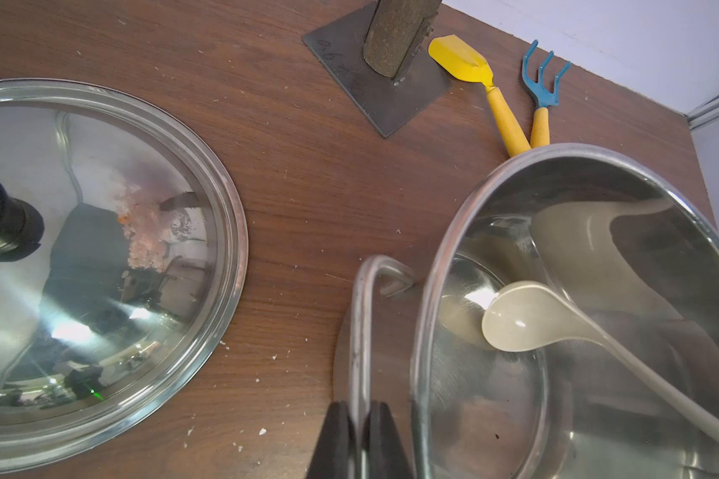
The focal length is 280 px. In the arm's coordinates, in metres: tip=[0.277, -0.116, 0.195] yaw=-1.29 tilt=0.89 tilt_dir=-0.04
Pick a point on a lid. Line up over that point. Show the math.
Lid: at (84, 257)
Spot straight below the gripper: (356, 399)
Offset right in the picture ≈ -0.160 m
Offset up in the picture ≈ 0.078 m
Picture right, in the arm's axes = (cos(yaw), sin(yaw)) = (cos(-1.29), sin(-1.29)) = (0.277, -0.961)
Picture up, in the arm's axes = (-sin(yaw), cos(yaw)) = (0.961, 0.277)
Move = offset right × picture right + offset up × picture up = -0.160 × (0.277, -0.961) + 0.078 × (0.961, 0.277) = (0.031, 0.175) m
Goal = tip + move = (0.277, -0.116) + (0.031, 0.175) = (0.308, 0.059) m
Distance to move = √(0.031² + 0.175²) = 0.178 m
Lined up before moving (within 0.02 m)? 0.178 ≥ 0.02, so no
